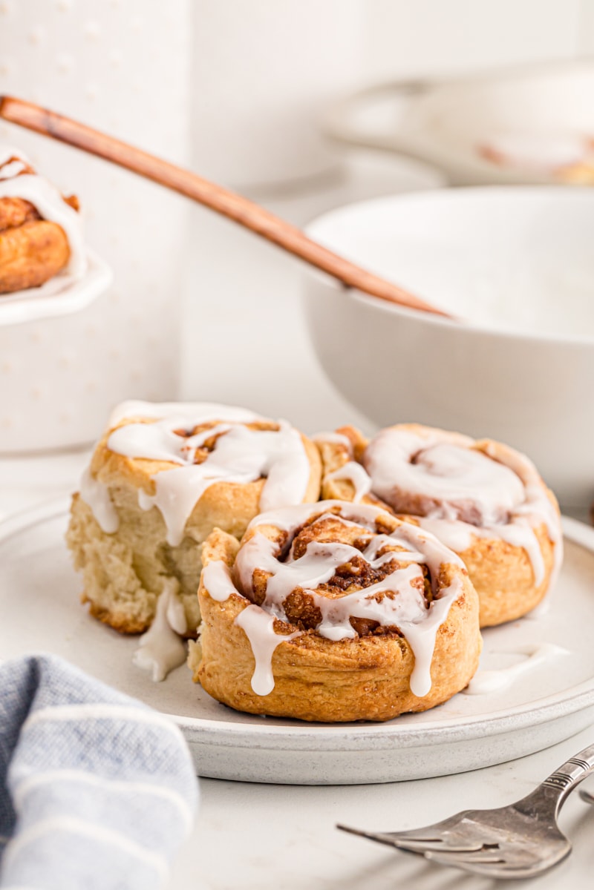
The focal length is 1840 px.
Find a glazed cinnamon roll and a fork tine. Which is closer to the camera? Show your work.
Glazed cinnamon roll: at (333, 615), depth ≈ 48.7 cm
Fork tine: at (411, 841), depth ≈ 43.9 cm
Compare the depths: 43.9 < 48.7
Closer to the camera: fork tine
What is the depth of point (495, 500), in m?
0.563
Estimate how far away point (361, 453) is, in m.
0.594
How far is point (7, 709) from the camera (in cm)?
43.8
